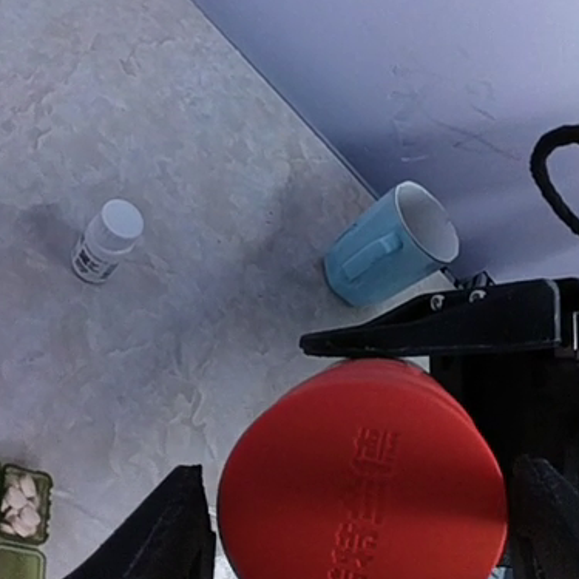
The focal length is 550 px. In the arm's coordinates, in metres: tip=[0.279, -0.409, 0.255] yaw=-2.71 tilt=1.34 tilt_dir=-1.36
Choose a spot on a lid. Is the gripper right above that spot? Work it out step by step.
Lid: at (363, 482)
Where the gripper would land: (360, 489)
Offset right in the picture ≈ -0.008 m
Offset up in the picture ≈ -0.003 m
Picture right, in the arm's axes = (cos(yaw), sin(yaw)) = (cos(-2.71), sin(-2.71)) = (-0.908, -0.418)
Picture up, in the arm's axes = (-sin(yaw), cos(yaw)) = (0.418, -0.908)
Move = offset right · picture right + offset up · picture up = -0.008 · (-0.908, -0.418) + (-0.003) · (0.418, -0.908) = (0.006, 0.006) m
Target = tip + move = (0.279, -0.409) + (0.006, 0.006) = (0.285, -0.403) m
Length of the move = √(0.006² + 0.006²) = 0.008 m
Lined up (within 0.02 m)? 0.008 < 0.02, so yes
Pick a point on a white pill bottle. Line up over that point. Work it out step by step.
White pill bottle: at (113, 233)
Where the gripper would land: (360, 489)
Offset right in the picture ≈ -0.029 m
Offset up in the picture ≈ 0.185 m
Picture right, in the arm's axes = (cos(yaw), sin(yaw)) = (cos(-2.71), sin(-2.71)) = (-0.908, -0.418)
Picture up, in the arm's axes = (-sin(yaw), cos(yaw)) = (0.418, -0.908)
Move = offset right · picture right + offset up · picture up = -0.029 · (-0.908, -0.418) + 0.185 · (0.418, -0.908) = (0.104, -0.156) m
Target = tip + move = (0.279, -0.409) + (0.104, -0.156) = (0.383, -0.565) m
Length of the move = √(0.104² + (-0.156)²) = 0.187 m
Lined up before the move (within 0.02 m)? 0.187 ≥ 0.02, so no
